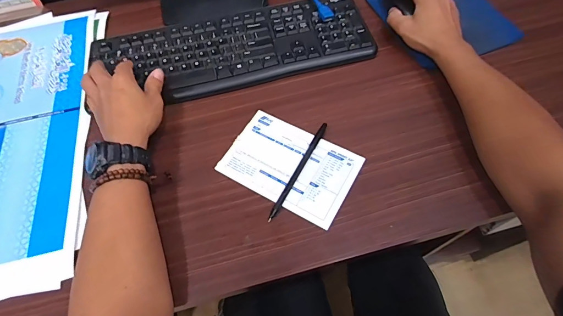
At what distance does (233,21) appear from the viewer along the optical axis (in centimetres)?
52.2

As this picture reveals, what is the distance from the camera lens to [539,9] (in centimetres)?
56.8

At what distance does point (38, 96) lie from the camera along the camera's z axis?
1.623ft

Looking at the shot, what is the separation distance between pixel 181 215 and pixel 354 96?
0.28m

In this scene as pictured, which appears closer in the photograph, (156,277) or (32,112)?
(156,277)

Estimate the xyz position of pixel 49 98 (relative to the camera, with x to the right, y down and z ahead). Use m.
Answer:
(-0.360, -0.093, 0.493)

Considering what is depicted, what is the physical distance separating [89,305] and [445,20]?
0.54 metres

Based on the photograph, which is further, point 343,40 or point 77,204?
point 343,40

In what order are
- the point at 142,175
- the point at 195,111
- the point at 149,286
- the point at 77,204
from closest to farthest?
the point at 149,286, the point at 142,175, the point at 77,204, the point at 195,111

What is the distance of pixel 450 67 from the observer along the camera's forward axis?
0.43 metres

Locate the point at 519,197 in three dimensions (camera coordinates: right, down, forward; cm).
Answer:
(25.7, 4.2, 34.3)

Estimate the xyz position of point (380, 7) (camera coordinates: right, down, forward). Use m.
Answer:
(0.167, -0.253, 0.536)

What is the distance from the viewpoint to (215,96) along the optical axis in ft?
1.53

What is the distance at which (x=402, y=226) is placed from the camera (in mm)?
367

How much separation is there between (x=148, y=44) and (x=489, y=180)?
522 millimetres

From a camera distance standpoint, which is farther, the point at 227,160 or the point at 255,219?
the point at 227,160

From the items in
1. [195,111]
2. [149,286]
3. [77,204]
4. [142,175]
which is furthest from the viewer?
[195,111]

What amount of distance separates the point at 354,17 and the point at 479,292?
99.9 centimetres

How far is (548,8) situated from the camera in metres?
0.56

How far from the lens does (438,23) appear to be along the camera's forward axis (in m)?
0.45

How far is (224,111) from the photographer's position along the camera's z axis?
0.45m

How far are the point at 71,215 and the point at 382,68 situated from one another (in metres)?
0.47

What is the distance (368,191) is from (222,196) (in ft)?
0.59
